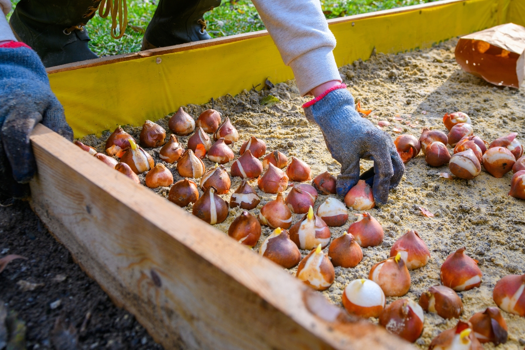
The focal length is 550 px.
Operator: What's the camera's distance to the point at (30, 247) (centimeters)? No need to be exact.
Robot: Approx. 69 centimetres
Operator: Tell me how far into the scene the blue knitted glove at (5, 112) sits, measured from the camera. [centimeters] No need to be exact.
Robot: Approx. 64 centimetres
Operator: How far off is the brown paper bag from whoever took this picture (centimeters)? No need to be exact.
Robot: Approx. 135 centimetres
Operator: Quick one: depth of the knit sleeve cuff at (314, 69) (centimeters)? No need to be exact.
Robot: Approx. 81 centimetres
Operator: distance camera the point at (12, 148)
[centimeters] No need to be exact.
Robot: Approx. 64 centimetres
